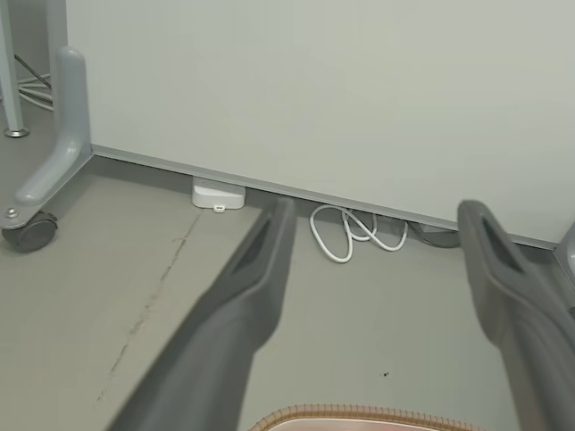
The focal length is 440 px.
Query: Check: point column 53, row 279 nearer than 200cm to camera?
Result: yep
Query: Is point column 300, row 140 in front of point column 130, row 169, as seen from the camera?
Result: yep
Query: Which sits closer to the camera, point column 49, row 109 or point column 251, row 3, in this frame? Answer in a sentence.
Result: Of point column 49, row 109 and point column 251, row 3, the shallower in depth is point column 251, row 3.
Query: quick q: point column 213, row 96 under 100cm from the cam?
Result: yep
